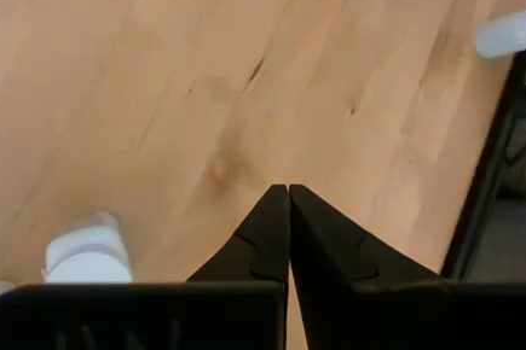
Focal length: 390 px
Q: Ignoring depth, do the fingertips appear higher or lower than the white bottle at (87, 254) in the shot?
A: The fingertips are higher in the shot.
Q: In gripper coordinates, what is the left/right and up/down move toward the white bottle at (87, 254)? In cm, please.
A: Move 8.4 cm left and 5.7 cm down.
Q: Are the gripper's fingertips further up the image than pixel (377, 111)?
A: No.
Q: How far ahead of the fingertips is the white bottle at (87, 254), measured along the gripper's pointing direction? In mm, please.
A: Looks like 54 mm.
